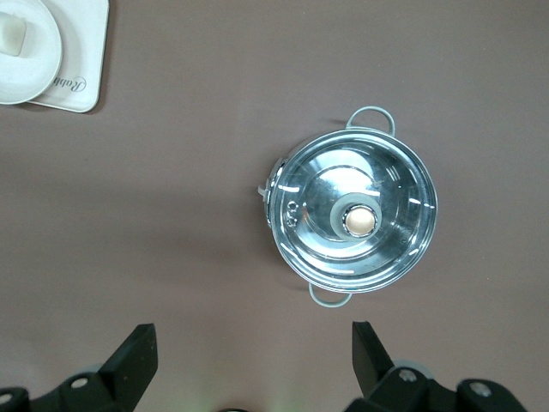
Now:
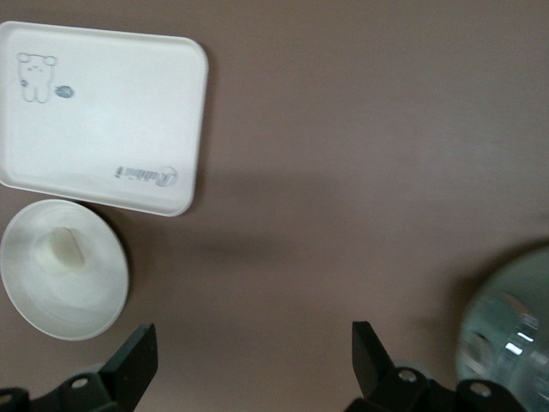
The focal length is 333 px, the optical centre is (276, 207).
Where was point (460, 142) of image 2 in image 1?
[273, 71]
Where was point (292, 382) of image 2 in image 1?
[166, 236]
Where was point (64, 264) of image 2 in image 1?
out of view
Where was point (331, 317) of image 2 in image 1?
[193, 188]
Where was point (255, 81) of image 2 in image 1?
[143, 20]
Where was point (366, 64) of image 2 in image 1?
[217, 16]
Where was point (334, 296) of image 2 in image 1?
[194, 173]
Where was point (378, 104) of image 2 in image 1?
[224, 43]
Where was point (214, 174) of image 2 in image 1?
[114, 84]
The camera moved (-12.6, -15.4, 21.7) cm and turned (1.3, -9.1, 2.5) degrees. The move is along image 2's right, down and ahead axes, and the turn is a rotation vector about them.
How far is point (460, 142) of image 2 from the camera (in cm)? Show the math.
Match in image 1: (273, 71)
Lens distortion: small
Without the rotation = (273, 71) rotated by (-1.3, 9.1, -2.5) degrees = (320, 78)
Shift in x = 320 - 460 = -140 px
Pixels from centre = 320 - 276 = 44 px
Depth = (focal length * move right - pixels from centre * move ahead) / shift = (333 * (-12.6) - 44 * 21.7) / (-140) = (-4195.8 - 954.8) / (-140) = -5150.6 / (-140) = 36.8 cm
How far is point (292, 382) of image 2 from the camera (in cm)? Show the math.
Match in image 1: (166, 236)
Lens distortion: small
Without the rotation = (166, 236) rotated by (-1.3, 9.1, -2.5) degrees = (223, 246)
Shift in y = 246 - 382 = -136 px
Pixels from centre = 246 - 207 = 39 px
Depth = (focal length * move down - pixels from centre * move ahead) / shift = (333 * (-15.4) - 39 * 21.7) / (-136) = (-5128.2 - 846.3) / (-136) = -5974.5 / (-136) = 43.9 cm
